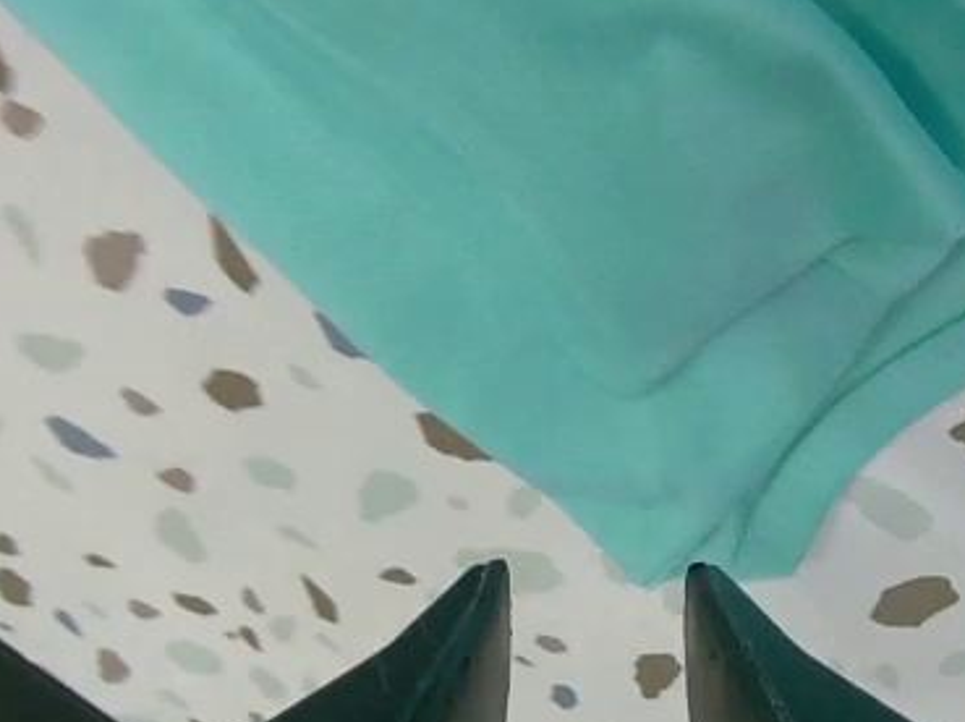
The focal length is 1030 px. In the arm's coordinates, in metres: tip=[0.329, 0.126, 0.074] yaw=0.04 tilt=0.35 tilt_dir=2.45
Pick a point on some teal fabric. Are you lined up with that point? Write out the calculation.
Teal fabric: at (691, 145)
Going straight down, the gripper lands at: (683, 367)
Offset right in the picture ≈ 0.001 m
Offset up in the picture ≈ 0.047 m
Picture right, in the arm's axes = (cos(yaw), sin(yaw)) = (cos(0.04), sin(0.04)) = (0.999, 0.040)
Picture up, in the arm's axes = (-sin(yaw), cos(yaw)) = (-0.040, 0.999)
Move = offset right × picture right + offset up × picture up = 0.001 × (0.999, 0.040) + 0.047 × (-0.040, 0.999) = (-0.001, 0.047) m
Target = tip + move = (0.329, 0.126) + (-0.001, 0.047) = (0.328, 0.173) m
Distance to move = √((-0.001)² + 0.047²) = 0.047 m
Lined up (within 0.02 m)? 0.047 ≥ 0.02, so no
